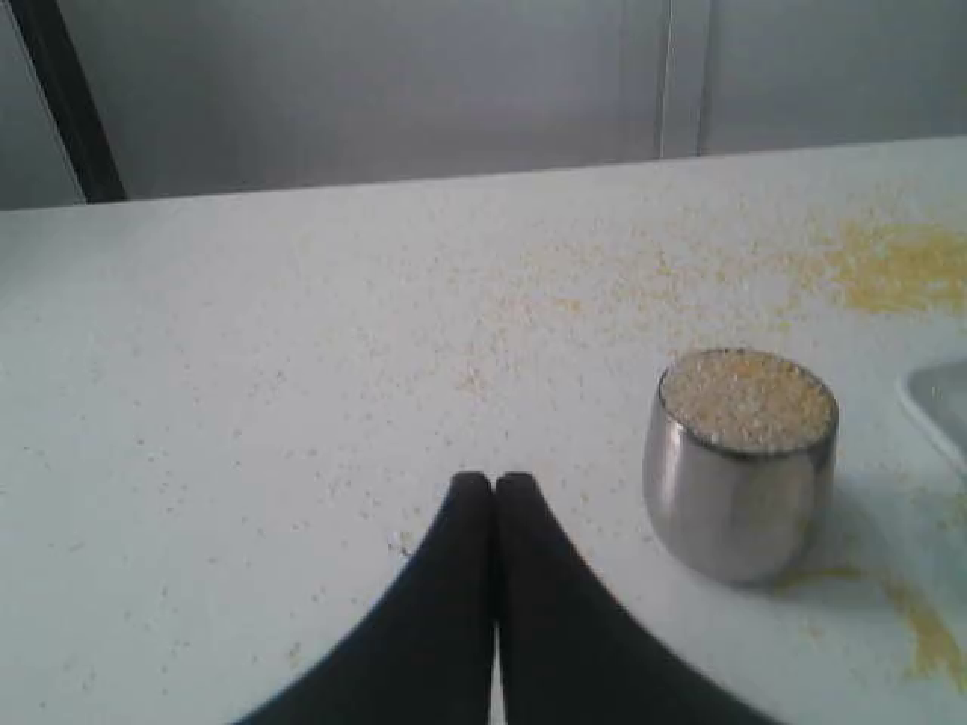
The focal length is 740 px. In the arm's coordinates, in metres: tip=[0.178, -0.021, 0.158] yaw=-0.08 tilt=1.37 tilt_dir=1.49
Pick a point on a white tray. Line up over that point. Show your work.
White tray: pixel (931, 391)
Going straight down, the gripper lands: below the picture
Offset right in the picture ≈ 0.232 m
Offset up in the picture ≈ 0.231 m
Picture right, in the arm's axes = (cos(yaw), sin(yaw)) = (cos(-0.08), sin(-0.08)) = (0.997, -0.080)
Picture up, in the arm's axes = (-sin(yaw), cos(yaw)) = (0.080, 0.997)
Move = offset right * picture right + offset up * picture up = 0.232 * (0.997, -0.080) + 0.231 * (0.080, 0.997) = (0.250, 0.212) m
Goal = tip + move = (0.178, -0.021) + (0.250, 0.212) = (0.428, 0.191) m
Length of the move = sqrt(0.250^2 + 0.212^2) = 0.328 m
Lined up before the move (within 0.02 m)? 0.328 >= 0.02, so no
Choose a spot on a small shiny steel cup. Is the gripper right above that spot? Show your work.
Small shiny steel cup: pixel (736, 514)
Going straight down, the gripper lands: below the picture
Offset right in the picture ≈ 0.094 m
Offset up in the picture ≈ 0.119 m
Picture right, in the arm's axes = (cos(yaw), sin(yaw)) = (cos(-0.08), sin(-0.08)) = (0.997, -0.080)
Picture up, in the arm's axes = (-sin(yaw), cos(yaw)) = (0.080, 0.997)
Move = offset right * picture right + offset up * picture up = 0.094 * (0.997, -0.080) + 0.119 * (0.080, 0.997) = (0.103, 0.111) m
Goal = tip + move = (0.178, -0.021) + (0.103, 0.111) = (0.281, 0.090) m
Length of the move = sqrt(0.103^2 + 0.111^2) = 0.151 m
Lined up (within 0.02 m)? 0.151 >= 0.02, so no
